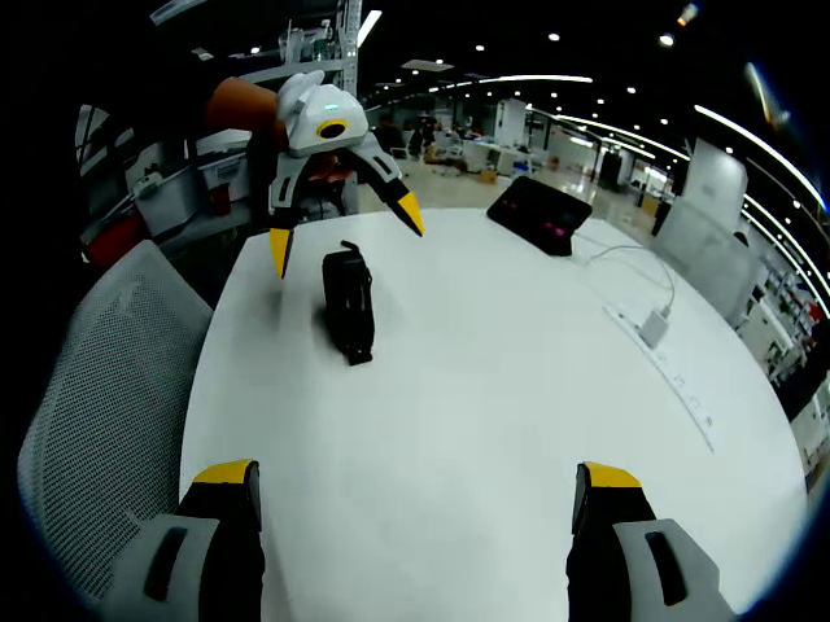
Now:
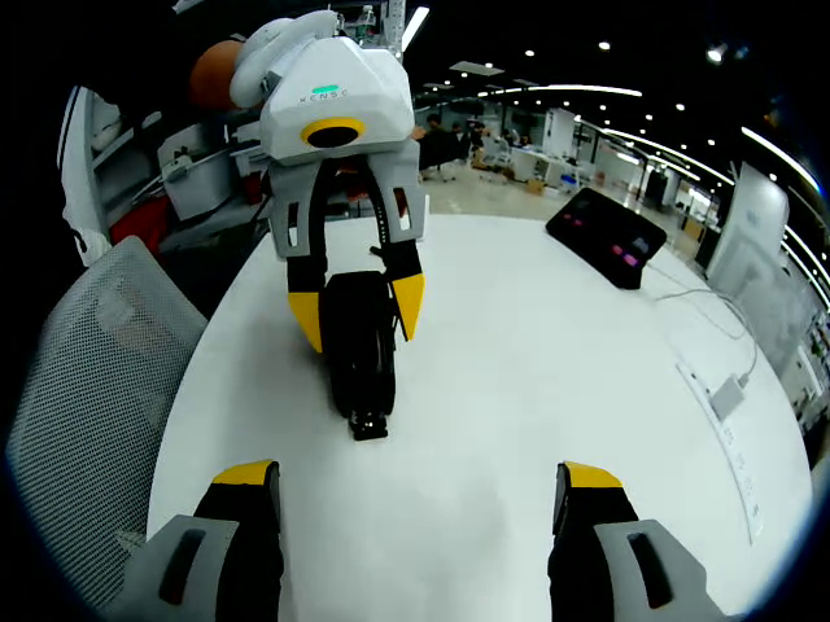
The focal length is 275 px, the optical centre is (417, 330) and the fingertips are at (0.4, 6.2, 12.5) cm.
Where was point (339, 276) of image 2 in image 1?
[330, 255]
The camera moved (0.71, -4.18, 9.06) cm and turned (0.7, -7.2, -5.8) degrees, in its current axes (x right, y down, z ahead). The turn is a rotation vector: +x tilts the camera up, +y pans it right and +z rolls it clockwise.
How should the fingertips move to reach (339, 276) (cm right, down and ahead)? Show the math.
Same point in image 1: (330, 255)
Lens distortion: too large to triangulate
Depth by eye ≈ 17.8 cm
Right of the camera ≈ -5.3 cm
Down from the camera ≈ -3.6 cm
From the fingertips = (right, down, depth) − fingertips = (-5.3, -3.6, 17.8) − (0.4, 6.2, 12.5) = (-5.7, -9.8, 5.3) cm
Between the fingers? no
